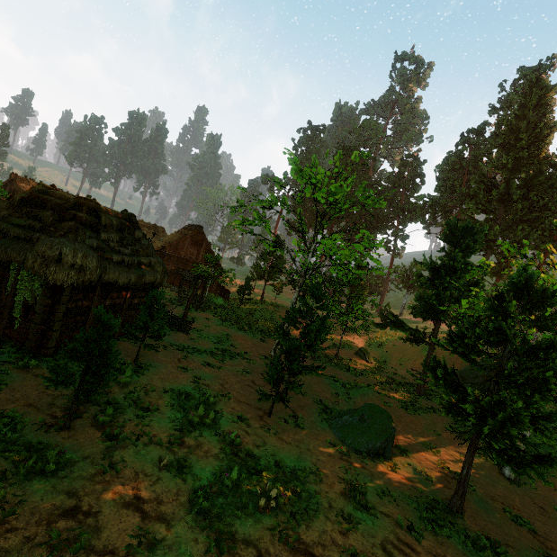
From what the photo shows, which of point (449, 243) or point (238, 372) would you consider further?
point (449, 243)

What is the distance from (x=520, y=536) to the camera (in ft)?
32.1

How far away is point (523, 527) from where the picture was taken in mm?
10306

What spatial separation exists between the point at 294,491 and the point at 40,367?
10.1m

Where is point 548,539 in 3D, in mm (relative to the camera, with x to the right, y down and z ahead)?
(9502, 9196, 10119)

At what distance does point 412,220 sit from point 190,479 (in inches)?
1999

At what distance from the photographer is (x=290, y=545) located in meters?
6.97

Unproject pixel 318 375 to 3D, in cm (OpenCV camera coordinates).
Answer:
(209, 513, 1513)

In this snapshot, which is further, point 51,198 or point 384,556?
point 51,198

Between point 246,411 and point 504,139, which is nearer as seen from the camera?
point 246,411

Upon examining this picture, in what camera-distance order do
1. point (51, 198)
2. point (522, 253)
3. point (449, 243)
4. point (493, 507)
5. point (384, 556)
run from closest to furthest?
point (384, 556), point (493, 507), point (51, 198), point (522, 253), point (449, 243)

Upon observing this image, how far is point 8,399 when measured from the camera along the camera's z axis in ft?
28.6

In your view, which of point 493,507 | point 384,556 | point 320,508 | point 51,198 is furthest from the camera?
point 51,198

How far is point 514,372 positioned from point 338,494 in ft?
22.1

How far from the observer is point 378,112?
73.0m

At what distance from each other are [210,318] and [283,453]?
15.4 meters

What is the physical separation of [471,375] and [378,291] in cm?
3037

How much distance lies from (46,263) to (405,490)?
15.8m

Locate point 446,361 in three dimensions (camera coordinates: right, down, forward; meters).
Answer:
(15.84, 7.83, 27.09)

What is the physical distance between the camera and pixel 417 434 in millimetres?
15088

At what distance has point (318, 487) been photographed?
929 centimetres

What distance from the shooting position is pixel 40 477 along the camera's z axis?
6737 mm

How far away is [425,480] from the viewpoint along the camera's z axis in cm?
1148
